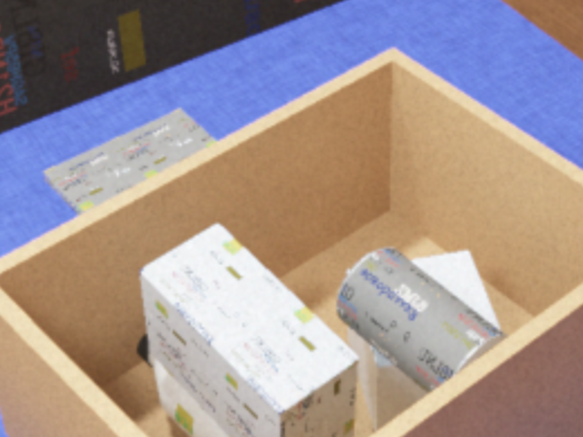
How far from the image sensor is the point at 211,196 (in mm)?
1098

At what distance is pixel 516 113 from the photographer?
1372 millimetres

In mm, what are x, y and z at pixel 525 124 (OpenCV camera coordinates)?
(226, -91, 1359)

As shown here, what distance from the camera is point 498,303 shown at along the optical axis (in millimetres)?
1182

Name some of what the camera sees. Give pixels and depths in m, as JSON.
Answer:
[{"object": "can", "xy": [413, 319], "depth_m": 0.981}, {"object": "box", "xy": [250, 355], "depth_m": 0.937}]

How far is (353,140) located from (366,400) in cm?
21.9

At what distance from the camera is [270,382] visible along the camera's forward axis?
36.35 inches

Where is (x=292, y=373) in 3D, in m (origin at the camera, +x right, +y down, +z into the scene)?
(0.001, 0.101, 0.928)

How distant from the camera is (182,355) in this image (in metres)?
1.000

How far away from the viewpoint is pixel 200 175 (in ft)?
3.532

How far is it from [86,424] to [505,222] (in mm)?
392

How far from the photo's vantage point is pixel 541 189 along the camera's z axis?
1.080 meters

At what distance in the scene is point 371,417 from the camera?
1097 mm
